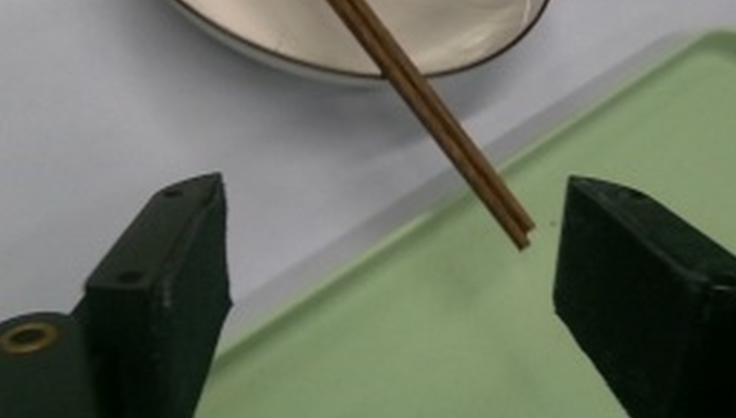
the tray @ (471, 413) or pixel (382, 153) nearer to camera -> The tray @ (471, 413)
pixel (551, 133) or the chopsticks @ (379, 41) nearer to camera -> The chopsticks @ (379, 41)
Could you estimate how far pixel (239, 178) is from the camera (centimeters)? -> Around 20.8 centimeters
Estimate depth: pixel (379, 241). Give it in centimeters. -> Around 20.0 centimeters
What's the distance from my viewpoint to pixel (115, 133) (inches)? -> Around 7.9 inches
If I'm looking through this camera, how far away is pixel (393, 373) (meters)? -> Around 0.194 meters
